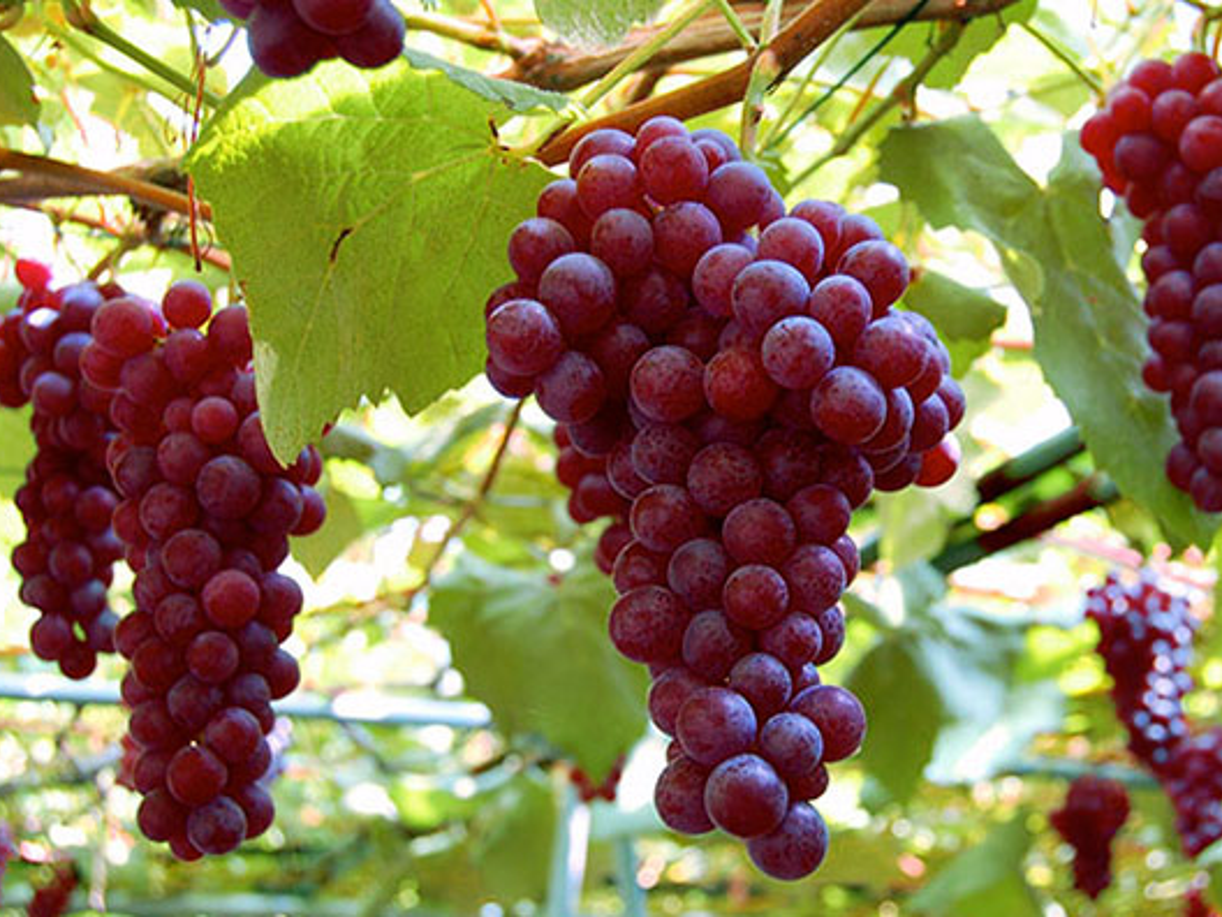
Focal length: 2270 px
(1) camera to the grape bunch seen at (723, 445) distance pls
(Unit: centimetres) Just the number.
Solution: 54.9
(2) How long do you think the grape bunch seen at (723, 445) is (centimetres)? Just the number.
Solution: 18.6
